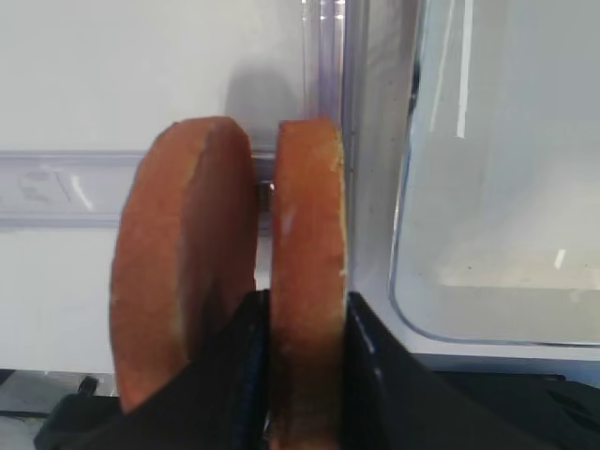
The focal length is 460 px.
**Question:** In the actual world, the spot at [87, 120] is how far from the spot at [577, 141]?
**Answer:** Just about 185 millimetres.

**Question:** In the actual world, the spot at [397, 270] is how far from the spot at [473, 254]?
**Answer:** Just about 33 millimetres.

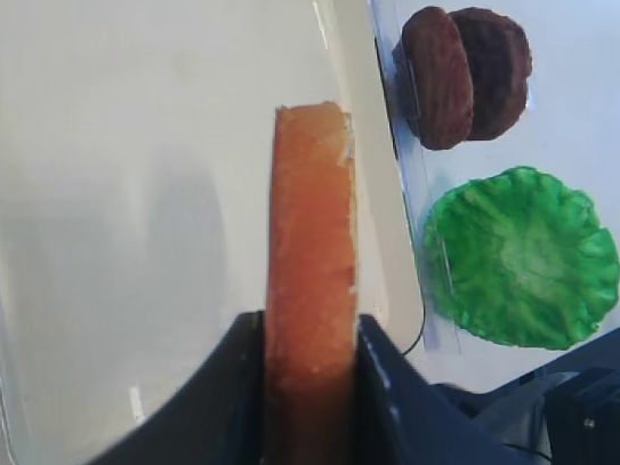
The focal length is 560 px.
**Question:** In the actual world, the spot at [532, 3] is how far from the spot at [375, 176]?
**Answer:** Just about 266 millimetres.

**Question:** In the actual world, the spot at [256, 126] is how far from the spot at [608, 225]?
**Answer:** Just about 388 millimetres.

